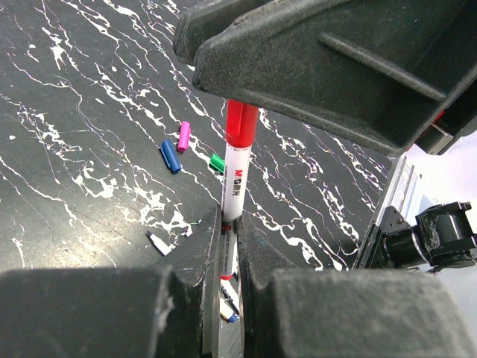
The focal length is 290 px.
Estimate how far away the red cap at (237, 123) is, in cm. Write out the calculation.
Actual size: about 1.1 cm
Edge pixels: (227, 123), (256, 125)
Apparent size = sqrt((256 - 227)^2 + (125 - 123)^2) = 29 px
Distance from the camera = focal length * actual size / apparent size = 290 * 1.1 / 29 = 11.0 cm
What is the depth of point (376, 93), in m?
0.101
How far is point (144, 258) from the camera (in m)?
0.301
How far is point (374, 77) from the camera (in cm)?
9.6
